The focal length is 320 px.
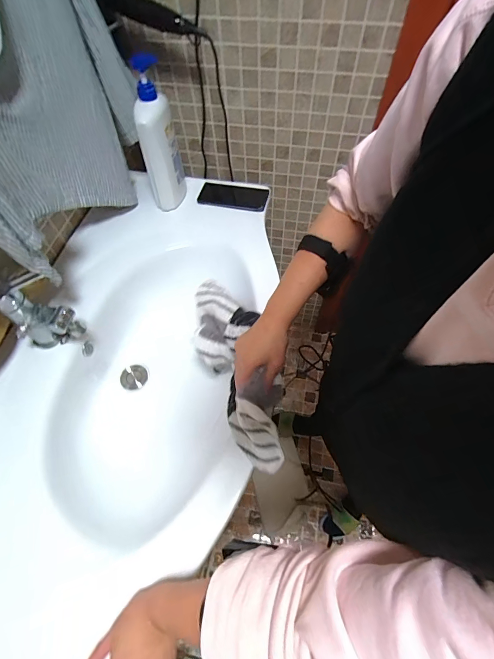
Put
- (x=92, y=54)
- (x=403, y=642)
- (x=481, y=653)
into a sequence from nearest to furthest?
(x=481, y=653)
(x=403, y=642)
(x=92, y=54)

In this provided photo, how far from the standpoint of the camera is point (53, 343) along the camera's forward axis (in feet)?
2.055

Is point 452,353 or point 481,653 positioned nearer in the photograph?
point 481,653

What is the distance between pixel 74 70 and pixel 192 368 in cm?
61.3

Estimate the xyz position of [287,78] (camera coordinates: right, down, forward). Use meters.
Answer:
(0.093, -0.575, 0.739)

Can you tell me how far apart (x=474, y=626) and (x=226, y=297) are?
490mm

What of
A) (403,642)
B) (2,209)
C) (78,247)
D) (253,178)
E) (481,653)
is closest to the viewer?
(481,653)

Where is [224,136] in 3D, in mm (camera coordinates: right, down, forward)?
(-59, -525, 881)

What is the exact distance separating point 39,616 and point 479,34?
0.774 meters

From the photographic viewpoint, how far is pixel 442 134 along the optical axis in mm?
216

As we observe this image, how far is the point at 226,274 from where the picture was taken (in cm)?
81.1

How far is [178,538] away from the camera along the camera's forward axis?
1.514 feet

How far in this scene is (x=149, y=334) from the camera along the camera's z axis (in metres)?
0.772

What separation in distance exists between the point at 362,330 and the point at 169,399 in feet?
1.463

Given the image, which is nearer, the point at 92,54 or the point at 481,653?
the point at 481,653

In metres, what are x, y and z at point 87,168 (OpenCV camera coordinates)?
(-0.322, -0.327, 0.660)

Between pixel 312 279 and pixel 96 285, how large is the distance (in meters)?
0.487

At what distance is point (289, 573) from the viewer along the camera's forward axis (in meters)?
0.265

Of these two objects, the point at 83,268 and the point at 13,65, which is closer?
the point at 13,65

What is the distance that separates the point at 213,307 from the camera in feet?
1.867

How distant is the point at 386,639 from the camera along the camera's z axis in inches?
6.95

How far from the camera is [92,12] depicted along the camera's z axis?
557 mm

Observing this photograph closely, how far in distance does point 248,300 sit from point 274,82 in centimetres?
50.9
